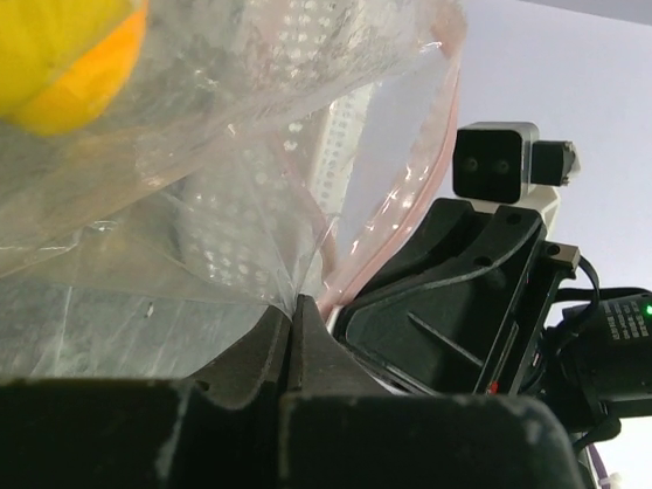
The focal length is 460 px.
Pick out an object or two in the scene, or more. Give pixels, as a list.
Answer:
- zip-top bag (235,140)

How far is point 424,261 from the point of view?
0.206 metres

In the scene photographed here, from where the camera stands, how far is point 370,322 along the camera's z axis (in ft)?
0.524

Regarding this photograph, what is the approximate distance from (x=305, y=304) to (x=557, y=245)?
148 mm

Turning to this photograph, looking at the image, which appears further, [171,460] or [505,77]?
[505,77]

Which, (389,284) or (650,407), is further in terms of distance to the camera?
(650,407)

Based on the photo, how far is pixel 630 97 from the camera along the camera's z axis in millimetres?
766

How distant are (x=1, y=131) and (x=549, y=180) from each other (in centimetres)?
24.3

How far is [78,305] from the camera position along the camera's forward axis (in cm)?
21.2

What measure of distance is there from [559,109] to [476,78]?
14.6 centimetres

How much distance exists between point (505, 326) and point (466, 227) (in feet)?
0.179

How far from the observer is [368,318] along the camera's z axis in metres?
0.158

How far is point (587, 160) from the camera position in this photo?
29.92 inches

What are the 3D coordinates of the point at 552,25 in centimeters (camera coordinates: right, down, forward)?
(38.9, -37.7, 79.2)

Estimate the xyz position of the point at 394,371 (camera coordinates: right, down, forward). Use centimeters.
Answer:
(2.5, 4.7, 17.0)

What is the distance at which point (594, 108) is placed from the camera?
2.523 feet

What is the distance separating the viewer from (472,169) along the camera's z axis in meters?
0.260

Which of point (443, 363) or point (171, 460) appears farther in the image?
point (443, 363)
